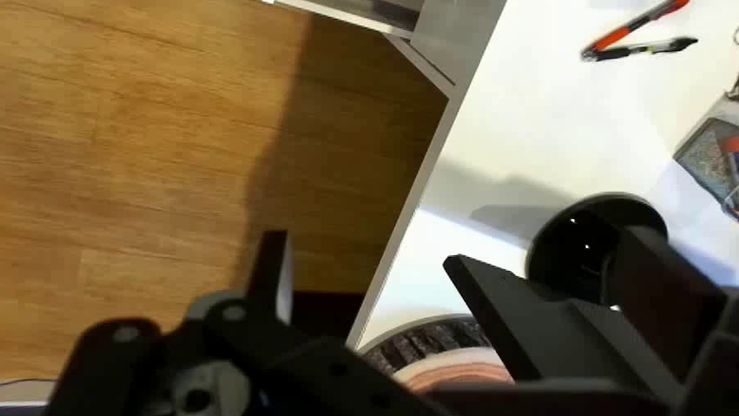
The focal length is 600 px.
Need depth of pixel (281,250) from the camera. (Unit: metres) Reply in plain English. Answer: By my estimate, pixel (281,250) is 0.14 metres from the camera.
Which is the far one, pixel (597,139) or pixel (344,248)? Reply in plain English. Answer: Of pixel (597,139) and pixel (344,248), the one with the larger depth is pixel (344,248).
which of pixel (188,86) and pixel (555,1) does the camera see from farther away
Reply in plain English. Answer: Comparing how far pixel (188,86) and pixel (555,1) are from the camera, the farther is pixel (188,86).
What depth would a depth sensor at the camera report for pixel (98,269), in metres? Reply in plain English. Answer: The depth at pixel (98,269) is 1.53 metres.
